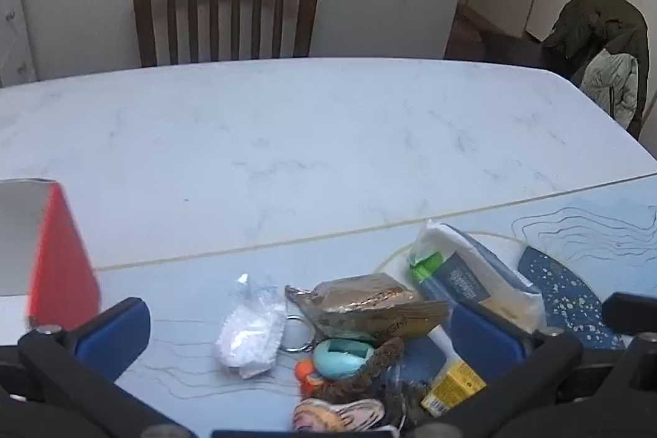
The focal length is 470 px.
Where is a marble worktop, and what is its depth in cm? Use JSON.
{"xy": [314, 145], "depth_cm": 45.4}
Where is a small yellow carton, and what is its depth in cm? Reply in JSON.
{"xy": [454, 387], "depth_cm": 22.6}
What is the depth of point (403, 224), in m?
0.39
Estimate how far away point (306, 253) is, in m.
0.35
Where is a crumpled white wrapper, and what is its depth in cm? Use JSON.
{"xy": [252, 334], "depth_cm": 26.5}
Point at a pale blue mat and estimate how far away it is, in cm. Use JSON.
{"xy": [624, 232], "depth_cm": 40.8}
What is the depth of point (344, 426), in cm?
21.1
